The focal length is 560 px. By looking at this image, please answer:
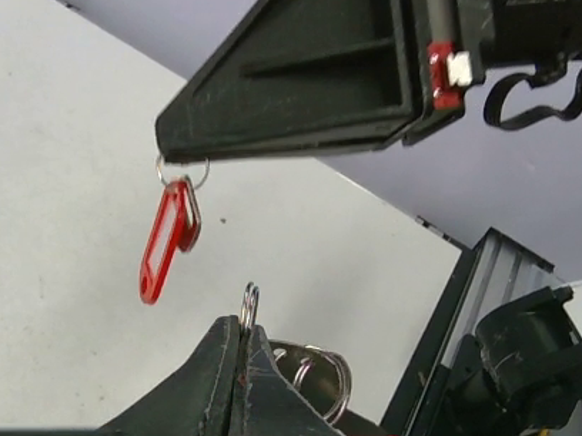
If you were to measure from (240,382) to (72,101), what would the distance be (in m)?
0.624

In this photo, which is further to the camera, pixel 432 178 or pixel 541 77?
pixel 432 178

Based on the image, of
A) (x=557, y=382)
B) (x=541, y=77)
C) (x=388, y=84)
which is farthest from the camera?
(x=557, y=382)

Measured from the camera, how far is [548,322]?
1.348 ft

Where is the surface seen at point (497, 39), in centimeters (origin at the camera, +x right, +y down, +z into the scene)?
(6.7, -5.8, 19.2)

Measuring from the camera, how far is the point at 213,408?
0.085 meters

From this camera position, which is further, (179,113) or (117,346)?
(117,346)

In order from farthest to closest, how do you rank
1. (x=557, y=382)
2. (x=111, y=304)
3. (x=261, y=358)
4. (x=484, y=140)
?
(x=484, y=140), (x=111, y=304), (x=557, y=382), (x=261, y=358)

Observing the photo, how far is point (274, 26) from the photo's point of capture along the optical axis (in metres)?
0.188

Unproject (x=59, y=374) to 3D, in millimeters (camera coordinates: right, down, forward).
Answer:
(-175, 118, 405)

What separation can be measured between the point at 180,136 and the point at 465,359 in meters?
0.457

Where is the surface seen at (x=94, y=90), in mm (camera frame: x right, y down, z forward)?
(-238, -154, 680)

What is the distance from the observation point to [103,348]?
0.433 m

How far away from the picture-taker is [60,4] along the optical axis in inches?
31.52

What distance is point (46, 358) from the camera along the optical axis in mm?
410

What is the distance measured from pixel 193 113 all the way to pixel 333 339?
0.375 m

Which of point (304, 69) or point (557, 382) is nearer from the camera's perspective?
point (304, 69)

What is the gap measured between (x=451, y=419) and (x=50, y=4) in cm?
74.0

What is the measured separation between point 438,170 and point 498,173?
7.2cm

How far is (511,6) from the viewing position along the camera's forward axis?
0.185m

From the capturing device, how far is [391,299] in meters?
0.593

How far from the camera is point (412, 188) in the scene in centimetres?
76.6

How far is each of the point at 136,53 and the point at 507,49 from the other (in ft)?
2.191
